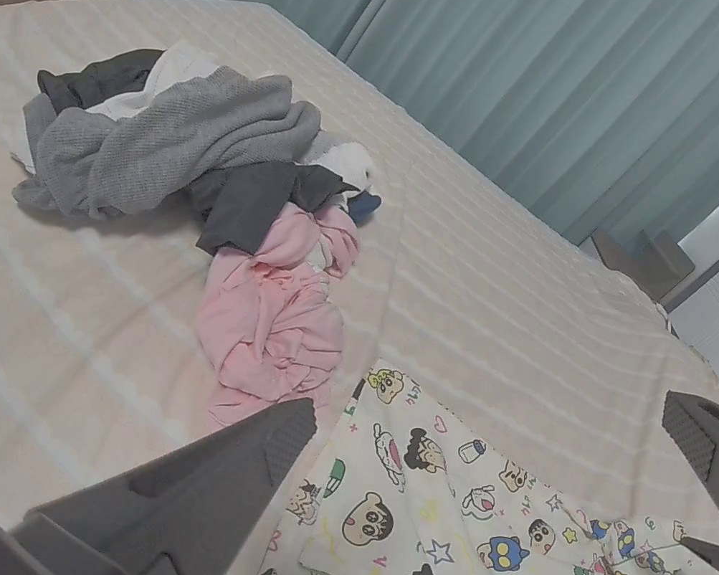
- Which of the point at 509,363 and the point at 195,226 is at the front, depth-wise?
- It looks like the point at 195,226 is nearer.
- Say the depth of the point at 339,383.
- Roughly 41 cm.
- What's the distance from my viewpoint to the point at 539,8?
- Depth: 96 cm.
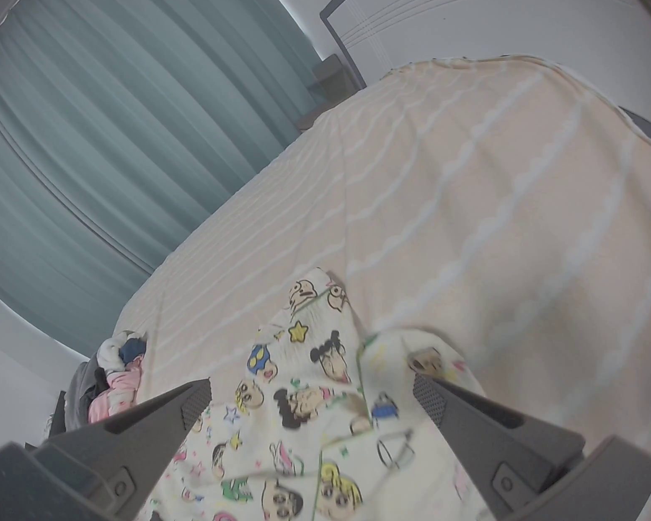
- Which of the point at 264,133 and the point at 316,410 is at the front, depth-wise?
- It looks like the point at 316,410 is nearer.
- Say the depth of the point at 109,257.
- Roughly 107 cm.
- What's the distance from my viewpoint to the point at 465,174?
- Depth: 20 cm.
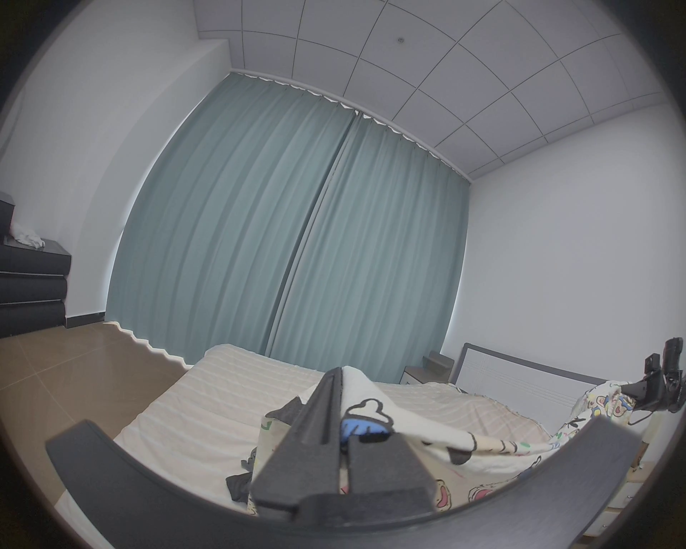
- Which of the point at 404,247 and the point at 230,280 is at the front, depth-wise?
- It looks like the point at 230,280 is nearer.
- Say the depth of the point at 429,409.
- Roughly 95 cm.
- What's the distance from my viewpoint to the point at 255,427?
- Depth: 48 cm.
